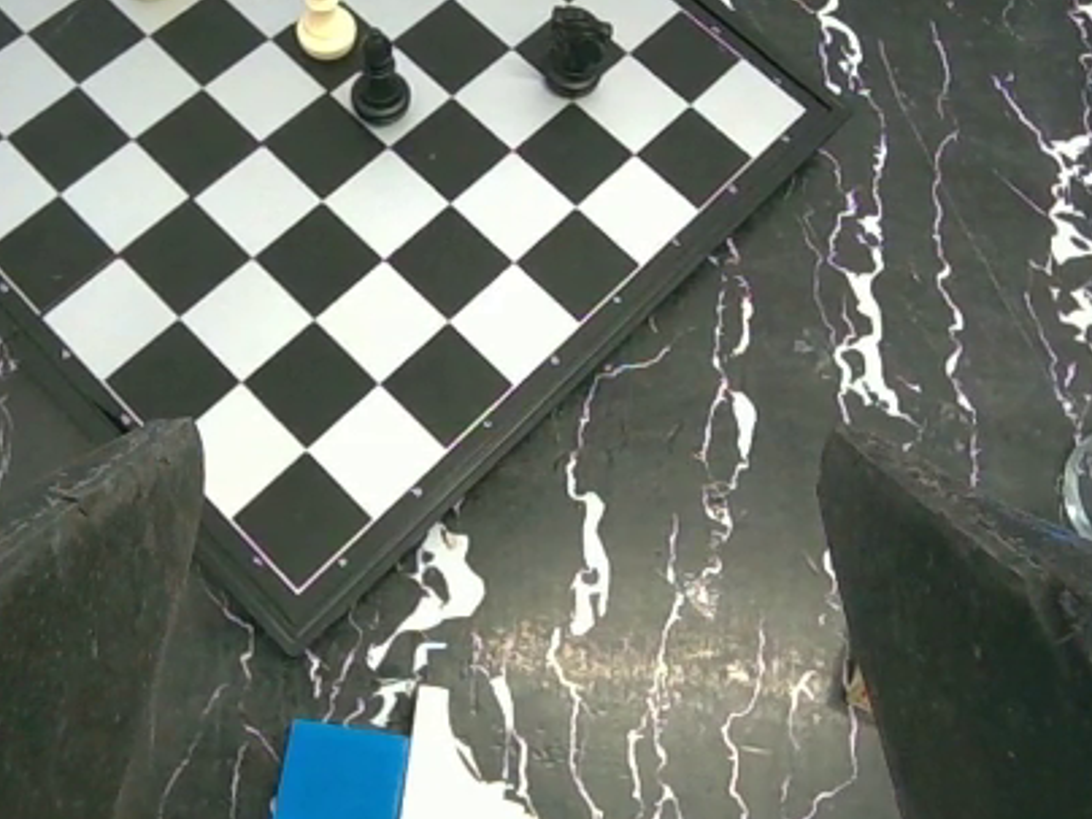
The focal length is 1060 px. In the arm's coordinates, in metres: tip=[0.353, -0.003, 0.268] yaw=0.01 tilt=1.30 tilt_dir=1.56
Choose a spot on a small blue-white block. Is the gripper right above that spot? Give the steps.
Small blue-white block: at (341, 779)
Spot straight below the gripper: (455, 663)
Error right in the picture ≈ -0.035 m
Error up in the picture ≈ -0.039 m
Picture right, in the arm's axes = (cos(yaw), sin(yaw)) = (cos(0.01), sin(0.01)) = (1.000, 0.010)
Picture up, in the arm's axes = (-sin(yaw), cos(yaw)) = (-0.010, 1.000)
Move = error right × picture right + error up × picture up = -0.035 × (1.000, 0.010) + (-0.039) × (-0.010, 1.000) = (-0.035, -0.039) m
Goal = tip + move = (0.353, -0.003) + (-0.035, -0.039) = (0.318, -0.042) m
Distance to move = √((-0.035)² + (-0.039)²) = 0.052 m
Lined up (within 0.02 m)? 0.052 ≥ 0.02, so no
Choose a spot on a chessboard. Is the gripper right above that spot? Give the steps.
Chessboard: at (360, 298)
Spot straight below the gripper: (455, 663)
Error right in the picture ≈ -0.041 m
Error up in the picture ≈ 0.129 m
Picture right, in the arm's axes = (cos(yaw), sin(yaw)) = (cos(0.01), sin(0.01)) = (1.000, 0.010)
Picture up, in the arm's axes = (-sin(yaw), cos(yaw)) = (-0.010, 1.000)
Move = error right × picture right + error up × picture up = -0.041 × (1.000, 0.010) + 0.129 × (-0.010, 1.000) = (-0.042, 0.129) m
Goal = tip + move = (0.353, -0.003) + (-0.042, 0.129) = (0.311, 0.126) m
Distance to move = √((-0.042)² + 0.129²) = 0.136 m
Lined up (within 0.02 m)? 0.136 ≥ 0.02, so no
